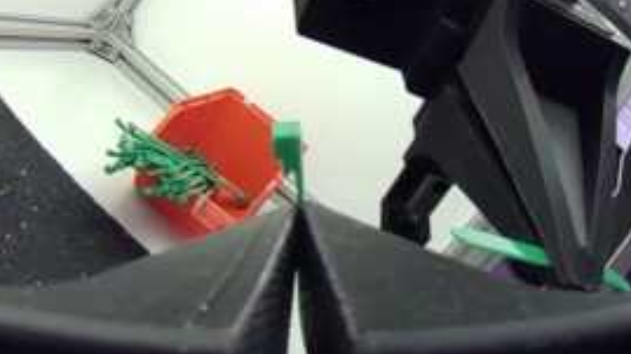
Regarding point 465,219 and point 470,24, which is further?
point 465,219

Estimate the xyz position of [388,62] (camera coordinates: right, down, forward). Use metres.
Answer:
(0.027, -0.041, 0.189)

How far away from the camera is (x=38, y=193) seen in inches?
18.19

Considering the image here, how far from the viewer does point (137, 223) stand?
22.08 inches

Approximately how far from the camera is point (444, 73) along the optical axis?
0.560ft

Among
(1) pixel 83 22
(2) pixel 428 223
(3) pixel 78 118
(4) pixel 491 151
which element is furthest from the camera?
(1) pixel 83 22

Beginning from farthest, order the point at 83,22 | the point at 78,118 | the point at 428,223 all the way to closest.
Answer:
the point at 83,22
the point at 78,118
the point at 428,223

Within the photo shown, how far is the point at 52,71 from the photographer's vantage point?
69.3 cm

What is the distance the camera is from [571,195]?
0.402 feet

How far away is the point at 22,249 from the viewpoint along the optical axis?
392mm

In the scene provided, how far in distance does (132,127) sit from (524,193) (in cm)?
46.9

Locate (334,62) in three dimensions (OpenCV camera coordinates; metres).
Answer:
(0.030, -0.182, 0.830)

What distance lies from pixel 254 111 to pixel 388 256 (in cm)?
68.5

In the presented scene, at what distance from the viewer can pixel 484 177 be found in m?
0.14

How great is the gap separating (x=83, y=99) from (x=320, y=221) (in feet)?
2.28

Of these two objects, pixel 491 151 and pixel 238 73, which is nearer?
pixel 491 151

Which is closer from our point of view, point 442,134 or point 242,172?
point 442,134

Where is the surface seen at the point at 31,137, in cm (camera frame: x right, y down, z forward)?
(-30.6, -3.2, 51.7)

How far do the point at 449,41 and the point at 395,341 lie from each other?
0.459ft

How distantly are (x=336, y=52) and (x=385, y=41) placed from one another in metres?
0.66

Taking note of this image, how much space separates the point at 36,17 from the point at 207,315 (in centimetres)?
80.2

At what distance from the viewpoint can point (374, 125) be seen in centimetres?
84.0

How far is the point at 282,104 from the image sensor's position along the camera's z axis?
86.2 cm
